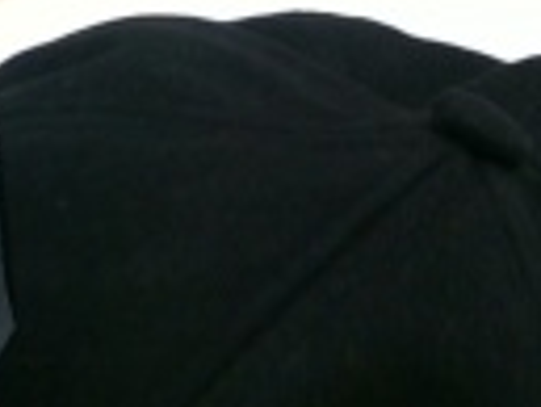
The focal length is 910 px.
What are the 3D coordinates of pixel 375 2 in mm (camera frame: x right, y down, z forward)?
(43, -83, 368)

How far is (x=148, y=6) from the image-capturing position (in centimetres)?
36.9

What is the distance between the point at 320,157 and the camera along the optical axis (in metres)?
0.159

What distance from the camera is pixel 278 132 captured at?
0.165 m

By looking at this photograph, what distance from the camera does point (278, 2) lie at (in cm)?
36.9

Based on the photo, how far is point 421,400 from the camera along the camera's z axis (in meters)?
0.128

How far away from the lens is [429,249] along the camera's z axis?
0.138 meters

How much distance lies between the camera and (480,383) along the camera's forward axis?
0.129 m

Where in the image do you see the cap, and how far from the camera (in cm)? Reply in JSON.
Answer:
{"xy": [475, 123], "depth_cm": 16.5}

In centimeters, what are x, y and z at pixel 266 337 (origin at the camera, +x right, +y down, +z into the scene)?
(-0.1, 1.6, 11.3)

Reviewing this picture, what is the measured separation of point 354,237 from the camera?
13.4 cm
